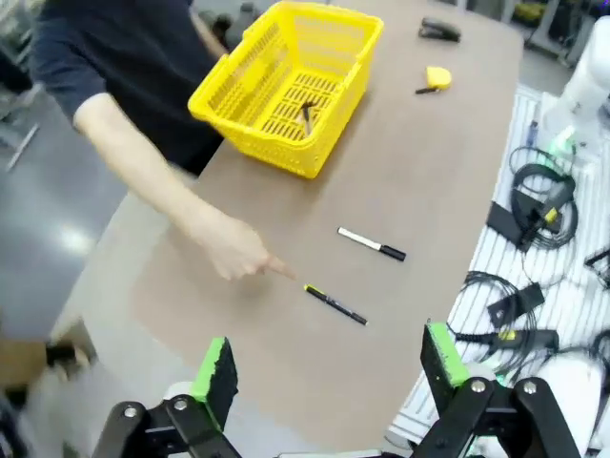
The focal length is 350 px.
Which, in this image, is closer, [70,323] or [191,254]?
[191,254]

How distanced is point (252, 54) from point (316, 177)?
0.975 ft

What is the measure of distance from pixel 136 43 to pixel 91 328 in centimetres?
164.7

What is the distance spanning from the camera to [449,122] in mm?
698

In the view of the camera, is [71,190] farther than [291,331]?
Yes

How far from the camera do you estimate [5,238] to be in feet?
6.697

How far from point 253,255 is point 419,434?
0.543 meters

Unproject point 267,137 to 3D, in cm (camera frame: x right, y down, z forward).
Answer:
(-5.6, -14.7, 52.5)

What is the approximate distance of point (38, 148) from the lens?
228.1cm

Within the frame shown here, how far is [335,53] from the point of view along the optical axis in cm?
70.7

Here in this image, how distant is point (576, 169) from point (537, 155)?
0.443 feet

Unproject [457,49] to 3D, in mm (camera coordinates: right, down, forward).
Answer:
(415, -488, 770)

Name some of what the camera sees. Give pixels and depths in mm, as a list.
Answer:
- basket [277,143]: 528 mm
- pen [334,304]: 613 mm

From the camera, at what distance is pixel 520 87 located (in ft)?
2.839

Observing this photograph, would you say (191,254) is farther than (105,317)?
No

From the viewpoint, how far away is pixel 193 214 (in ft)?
1.606

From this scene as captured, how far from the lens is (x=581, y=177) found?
2.427 ft

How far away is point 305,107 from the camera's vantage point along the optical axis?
746mm
